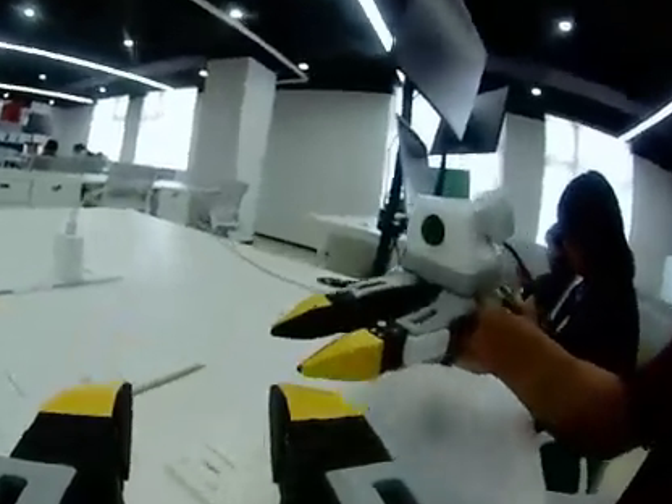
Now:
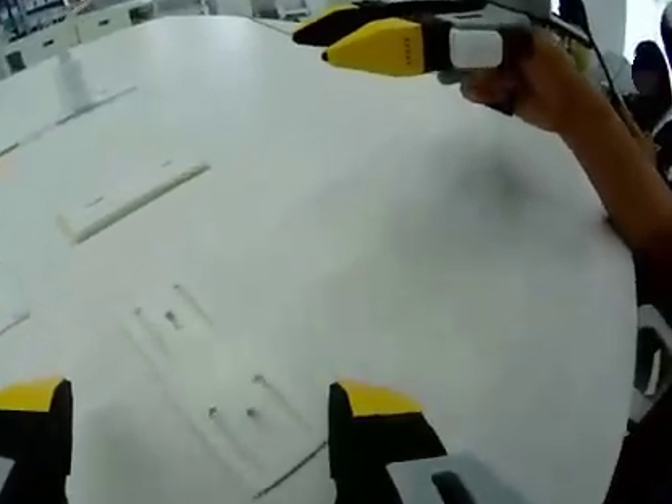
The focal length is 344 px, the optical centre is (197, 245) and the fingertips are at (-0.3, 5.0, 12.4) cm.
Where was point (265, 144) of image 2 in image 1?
[247, 360]
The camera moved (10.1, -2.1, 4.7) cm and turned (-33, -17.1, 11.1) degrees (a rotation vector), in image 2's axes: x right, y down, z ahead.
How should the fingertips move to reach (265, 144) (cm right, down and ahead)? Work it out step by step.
Match in image 1: (247, 360)
Lens distortion: small
Without the rotation = (247, 360) rotated by (33, 17.1, -11.1) degrees = (364, 133)
Shift in x = 364 - 265 = 99 px
Pixels from centre = 364 - 197 = 167 px
Depth = (focal length · move right - pixels from centre · move ahead) / shift = (344 · 10.1 - 167 · 4.7) / 99 = (3474.4 - 784.9) / 99 = 2689.5 / 99 = 27.2 cm
Right of the camera ≈ 5.6 cm
Down from the camera ≈ -8.3 cm
Offset = (right, down, depth) - fingertips = (5.6, -8.3, 27.2) - (-0.3, 5.0, 12.4) = (5.9, -13.3, 14.8) cm
Would the fingertips close on that exact spot? no
